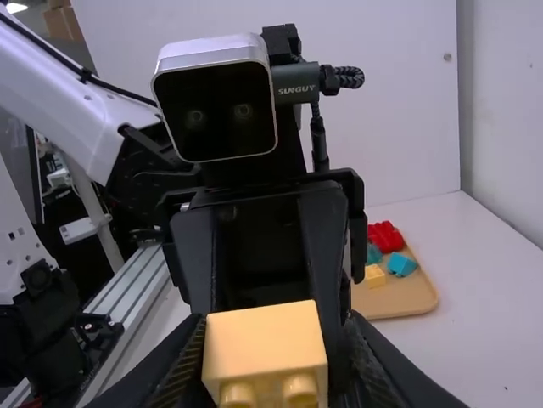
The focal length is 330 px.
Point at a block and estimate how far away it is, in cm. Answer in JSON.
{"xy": [265, 353], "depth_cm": 8.5}
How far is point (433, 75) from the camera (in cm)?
71.2
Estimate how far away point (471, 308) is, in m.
0.454
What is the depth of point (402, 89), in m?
0.726
